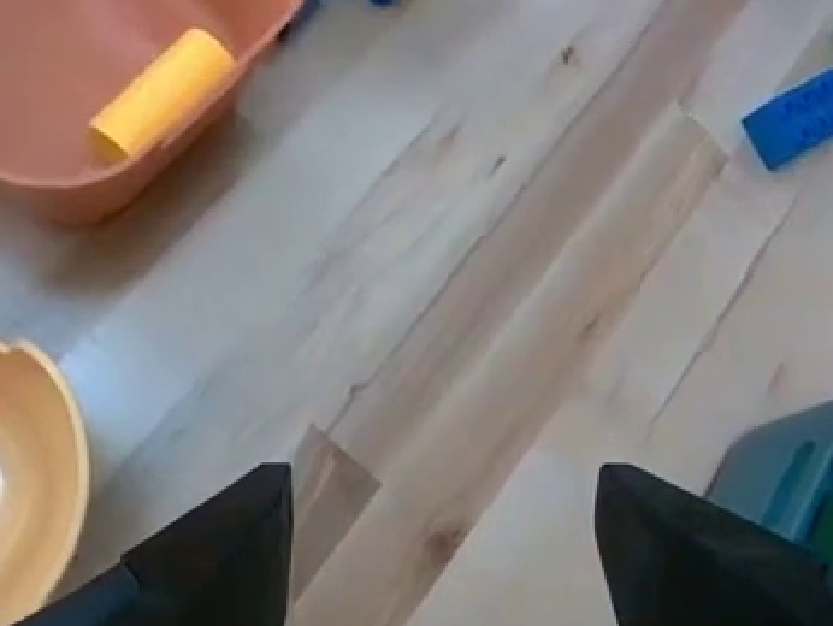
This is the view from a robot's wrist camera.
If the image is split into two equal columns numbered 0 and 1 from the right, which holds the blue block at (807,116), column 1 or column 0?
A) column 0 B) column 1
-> A
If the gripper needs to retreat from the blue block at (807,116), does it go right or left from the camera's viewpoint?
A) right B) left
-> B
